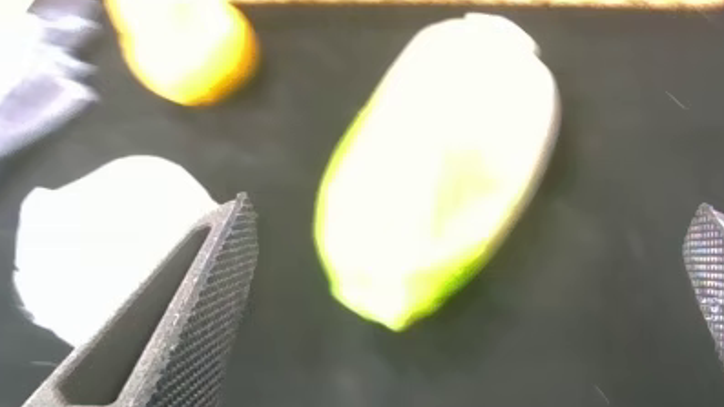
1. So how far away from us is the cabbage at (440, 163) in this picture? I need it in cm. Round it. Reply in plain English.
Looking through the camera, the cabbage at (440, 163) is about 27cm away.
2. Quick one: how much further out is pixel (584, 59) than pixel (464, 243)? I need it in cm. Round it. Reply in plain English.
Behind pixel (464, 243), at a greater camera distance, sits pixel (584, 59), by 10cm.
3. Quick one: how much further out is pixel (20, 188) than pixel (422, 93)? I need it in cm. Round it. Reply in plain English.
Depth-wise, pixel (20, 188) exceeds pixel (422, 93) by 11cm.
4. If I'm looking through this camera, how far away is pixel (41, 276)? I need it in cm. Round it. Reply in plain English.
In this image, the depth of pixel (41, 276) is roughly 35cm.
